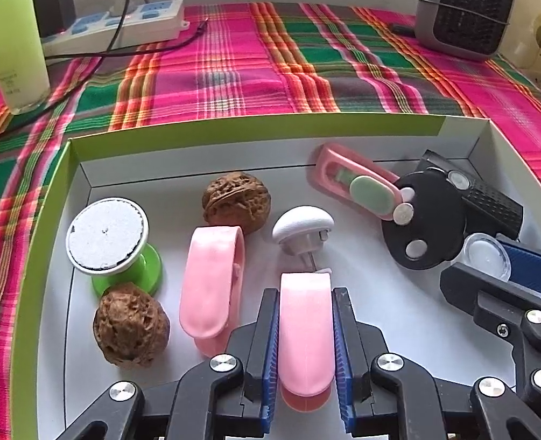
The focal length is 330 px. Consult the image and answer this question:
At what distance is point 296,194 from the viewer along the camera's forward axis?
16.7 cm

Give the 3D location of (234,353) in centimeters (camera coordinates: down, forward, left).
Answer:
(3.7, 8.6, 1.0)

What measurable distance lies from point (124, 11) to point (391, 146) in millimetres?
278

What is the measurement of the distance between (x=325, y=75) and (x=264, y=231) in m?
0.163

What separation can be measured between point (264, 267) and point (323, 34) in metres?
0.281

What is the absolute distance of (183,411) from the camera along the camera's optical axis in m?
0.063

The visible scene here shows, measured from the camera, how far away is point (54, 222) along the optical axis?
0.122m

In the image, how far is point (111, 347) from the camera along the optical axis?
0.302 feet

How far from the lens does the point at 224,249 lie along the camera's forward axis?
119mm

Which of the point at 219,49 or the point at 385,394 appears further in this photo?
the point at 219,49

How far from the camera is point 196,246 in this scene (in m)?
0.120

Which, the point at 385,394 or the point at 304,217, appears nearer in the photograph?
the point at 385,394

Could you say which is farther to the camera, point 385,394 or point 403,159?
point 403,159

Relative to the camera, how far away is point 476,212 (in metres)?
0.139

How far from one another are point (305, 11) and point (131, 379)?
424mm

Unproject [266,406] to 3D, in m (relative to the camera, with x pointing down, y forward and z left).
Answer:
(0.045, 0.072, 0.002)

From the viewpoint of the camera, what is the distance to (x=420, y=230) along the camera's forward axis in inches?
5.33
